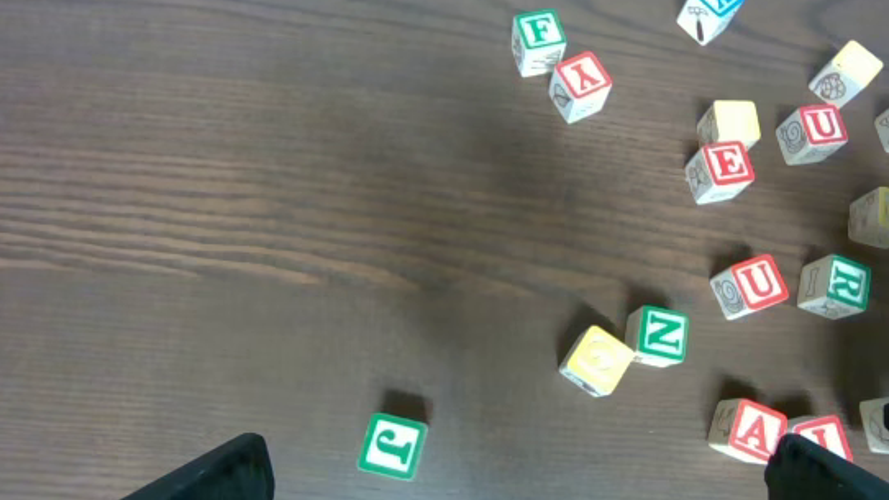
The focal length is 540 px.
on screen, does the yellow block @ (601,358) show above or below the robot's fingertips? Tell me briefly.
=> The yellow block @ (601,358) appears above the robot's fingertips in the 2D image.
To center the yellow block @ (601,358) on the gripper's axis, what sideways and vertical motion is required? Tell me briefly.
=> You'd move 1.9 in right and 4.1 in down.
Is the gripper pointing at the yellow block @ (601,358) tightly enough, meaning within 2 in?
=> no
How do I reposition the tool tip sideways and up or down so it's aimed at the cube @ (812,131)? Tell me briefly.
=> It needs 8.0 in right and 0.1 in up.
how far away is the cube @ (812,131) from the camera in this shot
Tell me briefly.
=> Roughly 14.3 in.
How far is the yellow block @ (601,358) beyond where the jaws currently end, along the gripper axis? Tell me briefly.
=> Close to 7.3 in.
